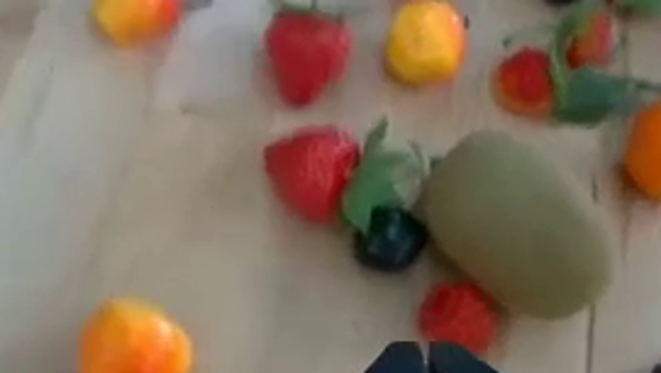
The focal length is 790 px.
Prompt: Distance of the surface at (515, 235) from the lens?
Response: Around 254 mm.

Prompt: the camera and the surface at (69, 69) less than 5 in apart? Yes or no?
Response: no

